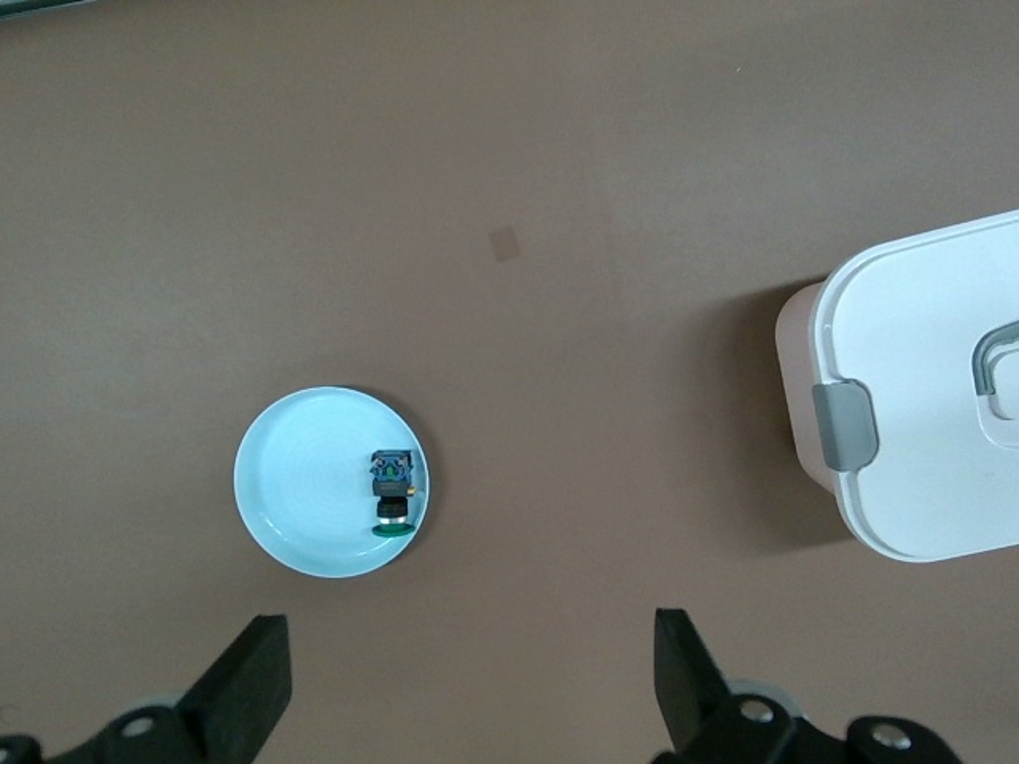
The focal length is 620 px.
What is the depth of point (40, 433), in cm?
59.7
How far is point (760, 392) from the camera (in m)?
0.587
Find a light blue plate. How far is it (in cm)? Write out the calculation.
Pixel: (303, 478)
Edges: (331, 387), (331, 576)
Span in the image = 576 - 387 = 189 px
Actual span ≈ 18.4 cm
Distance from the camera = focal length × actual span / span in the image = 620 × 18.4 / 189 = 60.4 cm
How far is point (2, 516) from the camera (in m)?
0.606
